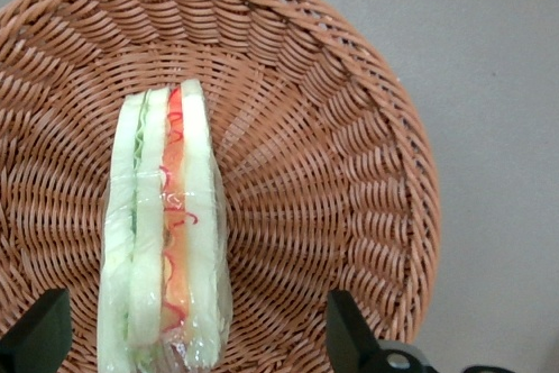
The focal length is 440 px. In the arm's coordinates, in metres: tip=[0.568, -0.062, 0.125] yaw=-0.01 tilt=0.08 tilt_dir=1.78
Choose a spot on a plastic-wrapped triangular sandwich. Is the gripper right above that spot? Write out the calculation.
Plastic-wrapped triangular sandwich: pixel (164, 253)
Where the gripper would land: (204, 282)
Offset right in the image ≈ -0.018 m
Offset up in the image ≈ 0.010 m
Image right, in the arm's axes = (cos(yaw), sin(yaw)) = (cos(-0.01), sin(-0.01)) = (1.000, -0.010)
Image up, in the arm's axes = (-sin(yaw), cos(yaw)) = (0.010, 1.000)
Move = offset right · image right + offset up · image up = -0.018 · (1.000, -0.010) + 0.010 · (0.010, 1.000) = (-0.018, 0.010) m
Target = tip + move = (0.568, -0.062) + (-0.018, 0.010) = (0.550, -0.052) m
Length of the move = √((-0.018)² + 0.010²) = 0.021 m
Lined up (within 0.02 m)? 0.021 ≥ 0.02, so no
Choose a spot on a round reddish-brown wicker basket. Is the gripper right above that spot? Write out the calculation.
Round reddish-brown wicker basket: pixel (321, 83)
Where the gripper would land: (204, 282)
Offset right in the image ≈ 0.060 m
Offset up in the image ≈ 0.086 m
Image right, in the arm's axes = (cos(yaw), sin(yaw)) = (cos(-0.01), sin(-0.01)) = (1.000, -0.010)
Image up, in the arm's axes = (-sin(yaw), cos(yaw)) = (0.010, 1.000)
Move = offset right · image right + offset up · image up = 0.060 · (1.000, -0.010) + 0.086 · (0.010, 1.000) = (0.061, 0.085) m
Target = tip + move = (0.568, -0.062) + (0.061, 0.085) = (0.629, 0.023) m
Length of the move = √(0.061² + 0.085²) = 0.105 m
Lined up (within 0.02 m)? 0.105 ≥ 0.02, so no
